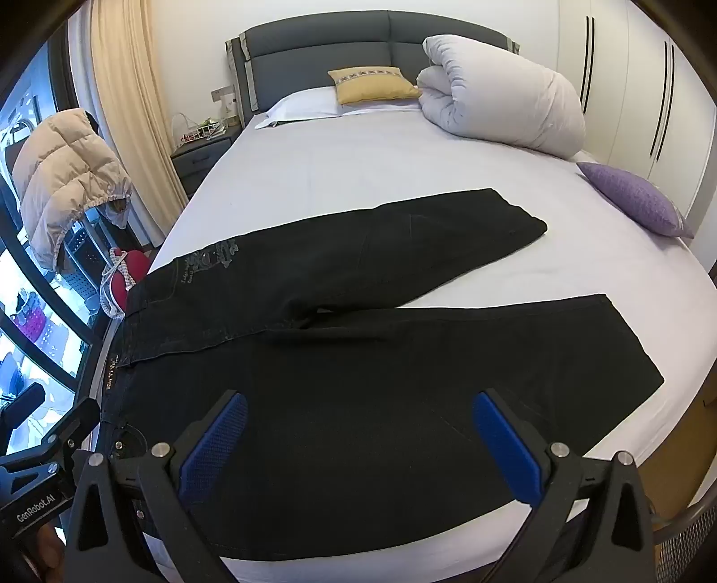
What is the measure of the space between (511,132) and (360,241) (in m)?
0.84

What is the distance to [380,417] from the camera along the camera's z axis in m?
0.23

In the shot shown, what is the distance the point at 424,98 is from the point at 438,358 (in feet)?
4.50

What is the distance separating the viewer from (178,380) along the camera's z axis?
19.1 cm

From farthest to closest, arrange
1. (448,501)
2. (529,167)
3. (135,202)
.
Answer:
(135,202) → (529,167) → (448,501)

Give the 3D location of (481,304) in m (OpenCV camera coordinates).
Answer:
(0.155, -0.006, 0.320)

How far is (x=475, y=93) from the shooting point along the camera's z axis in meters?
0.64

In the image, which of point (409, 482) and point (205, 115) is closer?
point (409, 482)

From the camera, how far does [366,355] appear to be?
272 mm

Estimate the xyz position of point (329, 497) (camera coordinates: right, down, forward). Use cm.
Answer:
(-2.1, 13.9, 16.9)

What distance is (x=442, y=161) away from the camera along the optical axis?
626mm

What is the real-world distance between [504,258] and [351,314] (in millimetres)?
257

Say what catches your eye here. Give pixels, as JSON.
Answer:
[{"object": "purple cushion", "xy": [637, 202]}]

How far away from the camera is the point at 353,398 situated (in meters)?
0.23

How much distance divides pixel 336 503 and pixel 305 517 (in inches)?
1.05

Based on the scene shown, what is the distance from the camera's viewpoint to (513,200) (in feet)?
1.63

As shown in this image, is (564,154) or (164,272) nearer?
(164,272)

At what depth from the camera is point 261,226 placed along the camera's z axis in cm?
44.9
